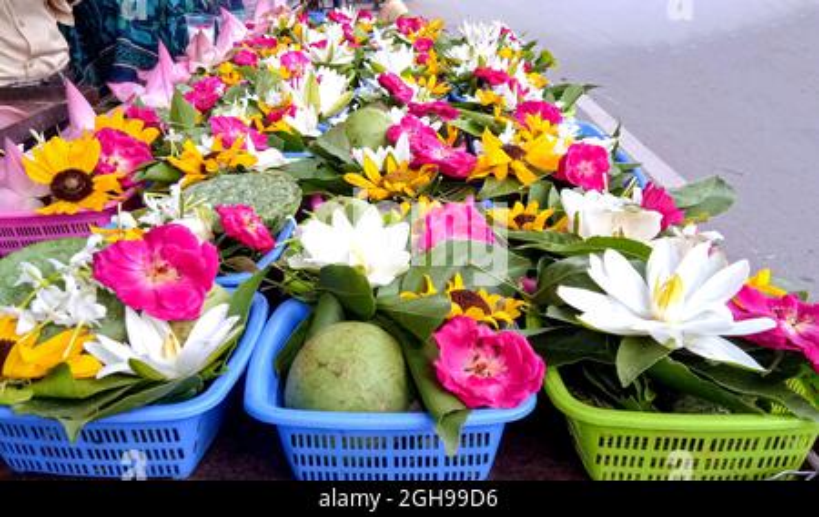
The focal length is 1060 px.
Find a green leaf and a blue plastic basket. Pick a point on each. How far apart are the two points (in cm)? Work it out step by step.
Green leaf: at (697, 386), depth: about 74.3 cm
Blue plastic basket: at (364, 432), depth: about 71.6 cm
Gap across the image: about 23.4 cm
Depth gap = 74.3 - 71.6 = 2.7 cm
Distance = sqrt(gap across the image^2 + depth gap^2) = sqrt(23.4^2 + 2.7^2) = 23.6 cm
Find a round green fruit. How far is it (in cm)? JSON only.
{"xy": [350, 372], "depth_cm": 74.4}
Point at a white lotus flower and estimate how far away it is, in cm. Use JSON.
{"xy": [670, 301], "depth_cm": 75.6}
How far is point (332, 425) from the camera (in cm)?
71.0
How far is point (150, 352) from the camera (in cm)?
73.2
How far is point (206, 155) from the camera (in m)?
1.04
